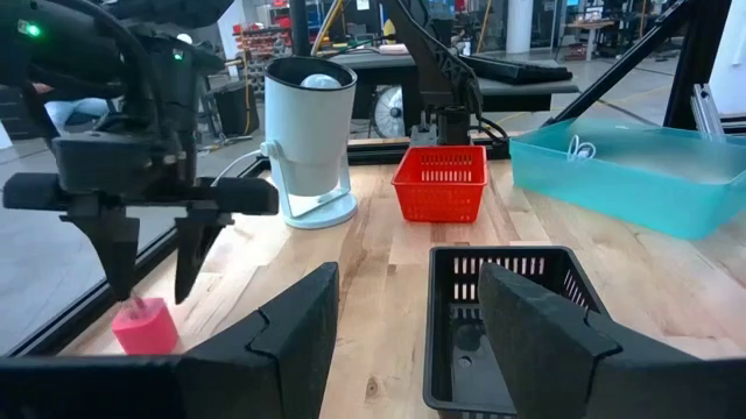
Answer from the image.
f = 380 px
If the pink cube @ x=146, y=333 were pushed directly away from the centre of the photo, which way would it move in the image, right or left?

Left

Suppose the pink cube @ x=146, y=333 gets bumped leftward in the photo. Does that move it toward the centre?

No

